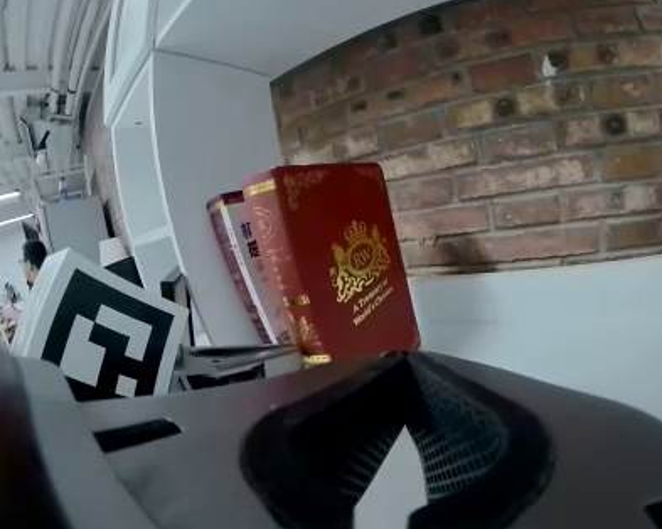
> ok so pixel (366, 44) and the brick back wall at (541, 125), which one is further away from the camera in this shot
pixel (366, 44)
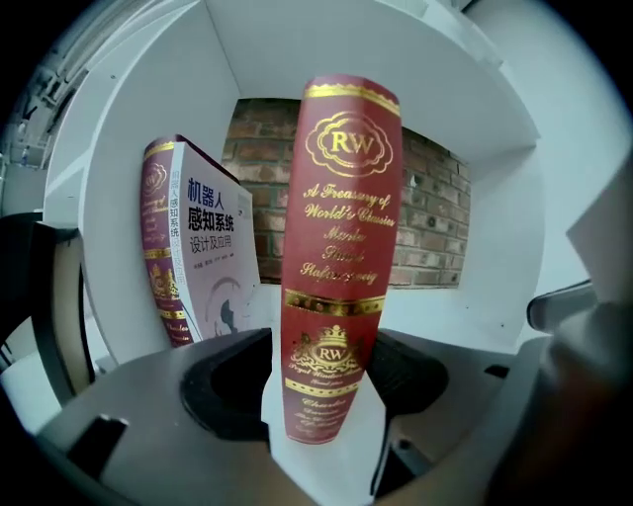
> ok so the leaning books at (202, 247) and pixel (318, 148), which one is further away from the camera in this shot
the leaning books at (202, 247)
